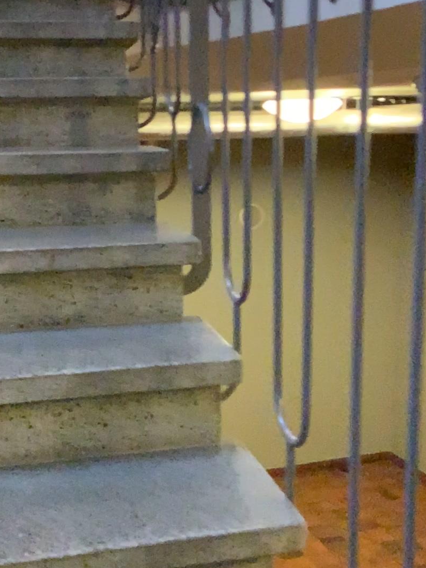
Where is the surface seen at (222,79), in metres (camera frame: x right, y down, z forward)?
(0.03, -0.59, 2.49)

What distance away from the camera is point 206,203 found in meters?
1.78

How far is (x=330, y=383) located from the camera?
132 centimetres

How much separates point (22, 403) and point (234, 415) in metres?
0.37

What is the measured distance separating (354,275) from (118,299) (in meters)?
0.73

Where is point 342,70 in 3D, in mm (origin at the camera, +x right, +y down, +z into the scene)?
(384, -631, 2566)

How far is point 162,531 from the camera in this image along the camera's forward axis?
118cm

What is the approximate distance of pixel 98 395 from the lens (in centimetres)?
143

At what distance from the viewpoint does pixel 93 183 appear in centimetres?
196

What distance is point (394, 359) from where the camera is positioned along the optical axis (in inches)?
45.5

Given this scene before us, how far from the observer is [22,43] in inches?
95.7

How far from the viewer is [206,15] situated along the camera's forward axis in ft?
5.53

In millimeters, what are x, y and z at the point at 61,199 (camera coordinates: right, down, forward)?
(-346, -194, 1951)

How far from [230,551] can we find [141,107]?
4.21 ft

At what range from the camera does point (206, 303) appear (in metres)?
1.79
